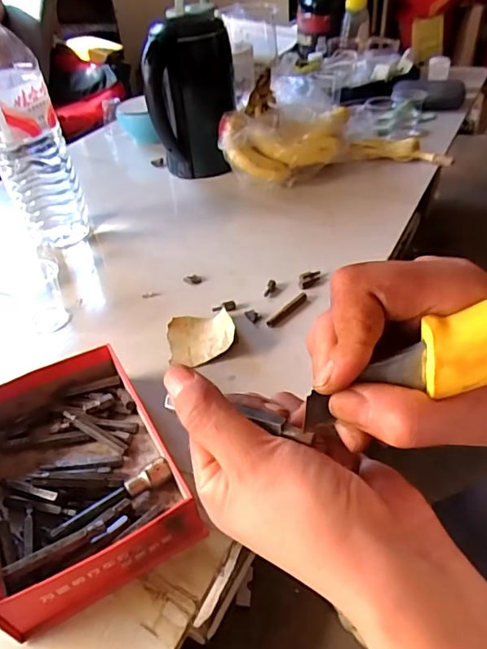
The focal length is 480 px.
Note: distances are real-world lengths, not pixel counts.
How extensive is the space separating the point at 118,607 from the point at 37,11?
1908mm

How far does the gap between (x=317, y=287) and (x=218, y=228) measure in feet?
0.741

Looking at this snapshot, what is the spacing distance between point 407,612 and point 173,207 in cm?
75.5

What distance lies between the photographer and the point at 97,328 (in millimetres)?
584

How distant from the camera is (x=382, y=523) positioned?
183 millimetres

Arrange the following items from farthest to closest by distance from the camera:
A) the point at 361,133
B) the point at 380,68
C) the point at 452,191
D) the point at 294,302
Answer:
the point at 452,191
the point at 380,68
the point at 361,133
the point at 294,302

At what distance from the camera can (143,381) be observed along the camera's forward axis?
0.511m

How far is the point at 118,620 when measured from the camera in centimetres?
33.4

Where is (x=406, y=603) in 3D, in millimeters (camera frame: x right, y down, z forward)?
(56, 96, 167)

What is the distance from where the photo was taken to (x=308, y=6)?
124.7 centimetres

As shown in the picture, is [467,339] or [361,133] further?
[361,133]

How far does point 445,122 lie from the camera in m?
1.004

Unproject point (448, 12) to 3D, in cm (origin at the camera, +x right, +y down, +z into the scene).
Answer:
(82.4, -125.9, 199.4)

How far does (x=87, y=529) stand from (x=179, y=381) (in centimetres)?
20.0

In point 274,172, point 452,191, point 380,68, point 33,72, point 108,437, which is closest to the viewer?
point 108,437

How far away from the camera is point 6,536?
14.30 inches

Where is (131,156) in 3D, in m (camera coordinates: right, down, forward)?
(-0.248, -0.371, 1.061)

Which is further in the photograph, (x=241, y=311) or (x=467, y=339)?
(x=241, y=311)

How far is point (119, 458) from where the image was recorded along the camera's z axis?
0.422 meters

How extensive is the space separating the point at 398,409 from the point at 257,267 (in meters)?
0.498

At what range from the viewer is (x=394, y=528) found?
0.604ft

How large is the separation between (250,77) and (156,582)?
0.990 m

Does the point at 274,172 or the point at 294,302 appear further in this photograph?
the point at 274,172
